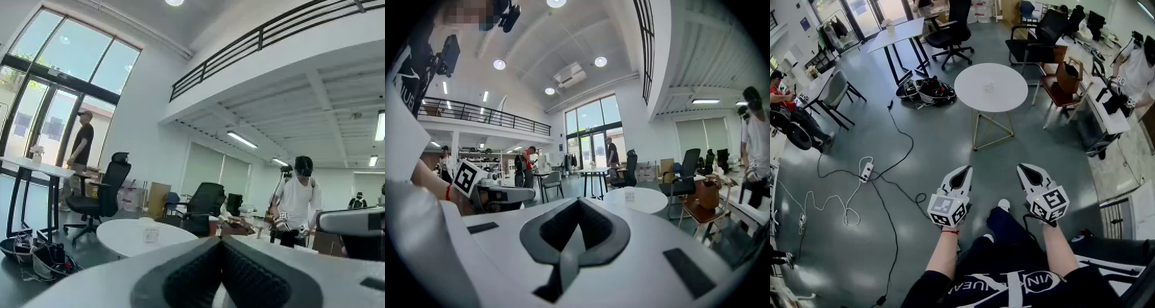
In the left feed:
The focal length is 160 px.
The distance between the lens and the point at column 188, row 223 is 163 cm.
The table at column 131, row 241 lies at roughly 66 cm from the camera.
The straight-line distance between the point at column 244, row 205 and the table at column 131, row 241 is 586 cm.
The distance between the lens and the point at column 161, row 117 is 458 cm.
